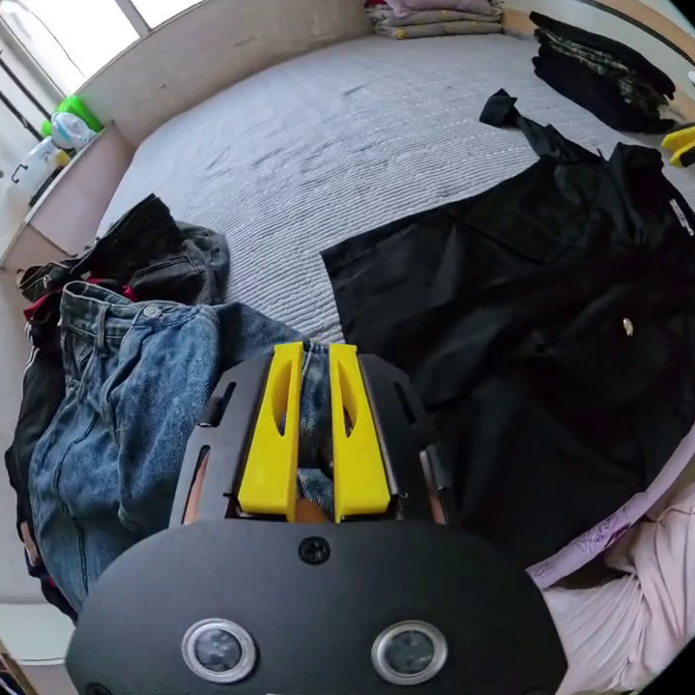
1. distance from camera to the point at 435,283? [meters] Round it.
0.30 meters
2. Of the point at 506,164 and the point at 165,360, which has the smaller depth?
The point at 165,360
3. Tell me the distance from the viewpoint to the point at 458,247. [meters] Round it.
0.31 meters
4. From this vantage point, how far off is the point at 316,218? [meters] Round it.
0.39 meters
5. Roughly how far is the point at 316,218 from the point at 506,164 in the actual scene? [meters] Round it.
0.34 meters
